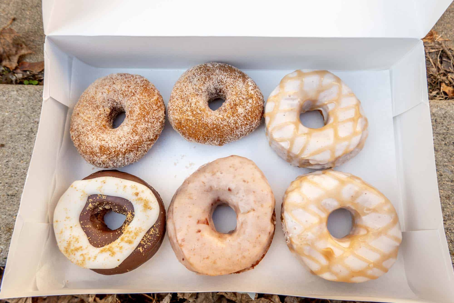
The width of the pink glazed donut at pixel (x=200, y=224) is 91 mm.
A gripper closing on the chocolate frosted donut at pixel (x=93, y=229) needs an opening of about 86 mm.
The real-world width of the donut at pixel (x=351, y=247) is close to 95 mm.
